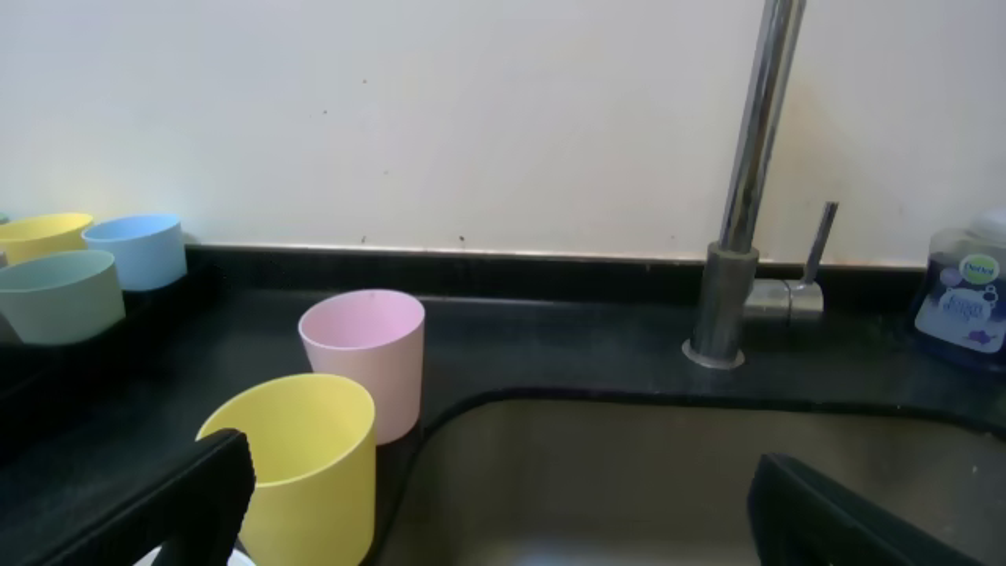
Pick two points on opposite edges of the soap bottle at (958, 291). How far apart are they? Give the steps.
Physical span ~ 11.1 cm
Edges: (958, 228), (958, 362)
Apparent span = 362 - 228 = 134 px
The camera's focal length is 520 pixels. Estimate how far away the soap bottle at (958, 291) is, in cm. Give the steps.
Depth = focal length * physical span / apparent span = 520 * 11.1 / 134 = 43.1 cm
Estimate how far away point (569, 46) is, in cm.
42.5
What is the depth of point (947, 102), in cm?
42.7
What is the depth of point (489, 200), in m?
0.485
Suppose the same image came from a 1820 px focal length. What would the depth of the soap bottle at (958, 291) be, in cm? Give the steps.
Depth = focal length * physical span / apparent span = 1820 * 11.1 / 134 = 150.8 cm
